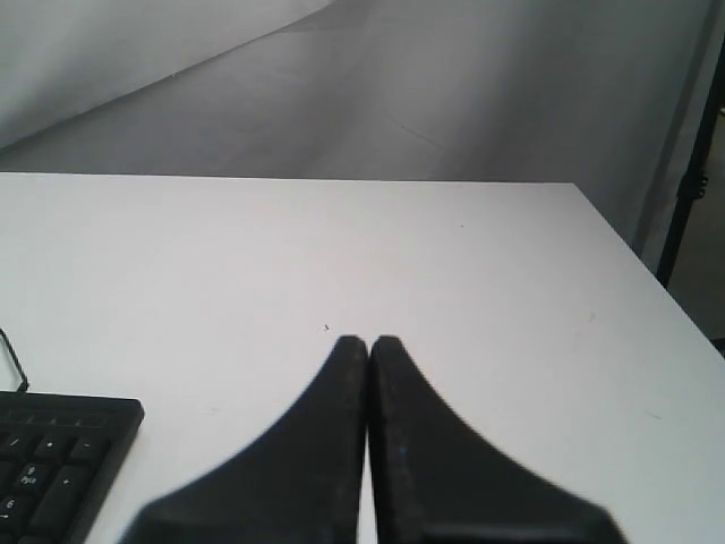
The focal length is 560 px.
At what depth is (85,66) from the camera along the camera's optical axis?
833mm

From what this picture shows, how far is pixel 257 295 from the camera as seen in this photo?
0.478 meters

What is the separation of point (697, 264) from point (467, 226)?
0.579 meters

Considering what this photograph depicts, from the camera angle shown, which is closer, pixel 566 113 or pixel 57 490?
pixel 57 490

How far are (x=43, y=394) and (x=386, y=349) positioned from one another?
1.020ft

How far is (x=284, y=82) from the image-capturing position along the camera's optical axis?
0.859 m

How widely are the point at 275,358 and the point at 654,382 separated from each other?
0.882 ft

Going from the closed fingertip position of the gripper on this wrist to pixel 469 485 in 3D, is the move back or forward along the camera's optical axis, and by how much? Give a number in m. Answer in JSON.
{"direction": "back", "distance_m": 0.058}

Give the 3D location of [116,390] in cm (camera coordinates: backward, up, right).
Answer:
(-37.8, -9.5, -16.5)

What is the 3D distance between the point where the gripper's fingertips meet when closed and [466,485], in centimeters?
6.0

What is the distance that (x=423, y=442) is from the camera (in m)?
0.074

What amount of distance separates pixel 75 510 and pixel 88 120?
2.475 feet

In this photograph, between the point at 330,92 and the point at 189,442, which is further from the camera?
the point at 330,92

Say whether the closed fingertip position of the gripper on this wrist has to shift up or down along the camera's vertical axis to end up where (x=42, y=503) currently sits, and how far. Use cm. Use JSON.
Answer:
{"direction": "down", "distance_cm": 9.1}

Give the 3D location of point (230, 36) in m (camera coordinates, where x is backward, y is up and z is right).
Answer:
(-0.816, 0.309, -0.190)

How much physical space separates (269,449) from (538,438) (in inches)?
12.51

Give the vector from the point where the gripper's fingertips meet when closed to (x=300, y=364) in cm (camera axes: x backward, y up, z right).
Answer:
(-28.3, -4.9, -4.6)

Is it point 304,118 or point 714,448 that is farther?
point 304,118

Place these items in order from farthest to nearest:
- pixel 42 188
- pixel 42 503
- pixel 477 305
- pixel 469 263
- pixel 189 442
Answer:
pixel 42 188 > pixel 469 263 > pixel 477 305 > pixel 189 442 > pixel 42 503

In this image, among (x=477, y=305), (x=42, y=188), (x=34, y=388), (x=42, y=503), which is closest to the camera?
(x=42, y=503)

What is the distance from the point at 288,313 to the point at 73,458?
193mm

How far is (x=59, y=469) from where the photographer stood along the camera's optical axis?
29.3 cm

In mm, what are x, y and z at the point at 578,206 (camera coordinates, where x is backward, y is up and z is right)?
(-648, 49, 250)

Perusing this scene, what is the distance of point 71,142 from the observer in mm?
908

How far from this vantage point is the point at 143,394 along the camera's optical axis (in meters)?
0.374

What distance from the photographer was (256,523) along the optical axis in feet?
0.167

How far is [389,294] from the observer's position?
484 mm
